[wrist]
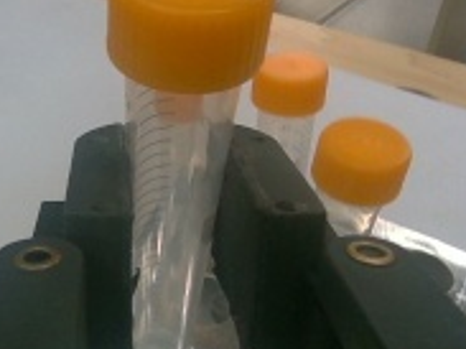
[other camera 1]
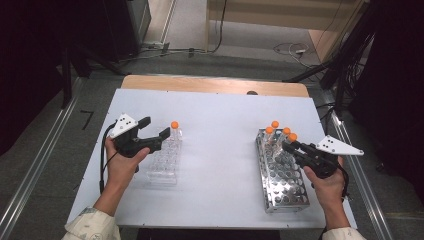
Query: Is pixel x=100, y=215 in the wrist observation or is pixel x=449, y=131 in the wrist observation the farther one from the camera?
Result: pixel x=449, y=131 in the wrist observation
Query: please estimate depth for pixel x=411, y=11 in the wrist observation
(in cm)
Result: 226.4
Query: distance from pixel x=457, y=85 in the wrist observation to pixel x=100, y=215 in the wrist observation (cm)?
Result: 43.3
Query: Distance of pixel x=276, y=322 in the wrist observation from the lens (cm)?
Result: 8.3
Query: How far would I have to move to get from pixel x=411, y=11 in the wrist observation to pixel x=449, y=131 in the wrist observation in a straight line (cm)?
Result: 205.1
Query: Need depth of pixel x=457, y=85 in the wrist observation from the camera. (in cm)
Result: 45.8
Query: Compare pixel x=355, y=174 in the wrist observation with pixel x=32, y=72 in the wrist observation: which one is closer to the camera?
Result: pixel x=355, y=174 in the wrist observation
